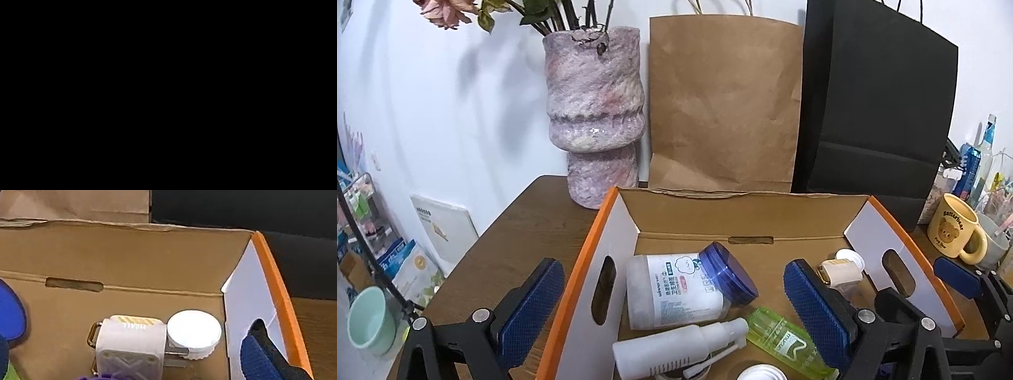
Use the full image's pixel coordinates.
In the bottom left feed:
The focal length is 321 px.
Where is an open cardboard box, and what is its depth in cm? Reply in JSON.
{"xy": [266, 286], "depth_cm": 19.9}
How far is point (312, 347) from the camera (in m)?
0.223
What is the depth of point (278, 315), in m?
0.171
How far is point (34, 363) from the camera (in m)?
0.222
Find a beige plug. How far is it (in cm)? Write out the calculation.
Pixel: (130, 349)
Edges: (95, 349), (164, 356)
Size in pixels = √((164 - 95)² + (356 - 349)²) = 69 px
Physical size ≈ 4.2 cm
Depth = focal length × physical size / size in pixels = 321 × 4.2 / 69 = 19.5 cm
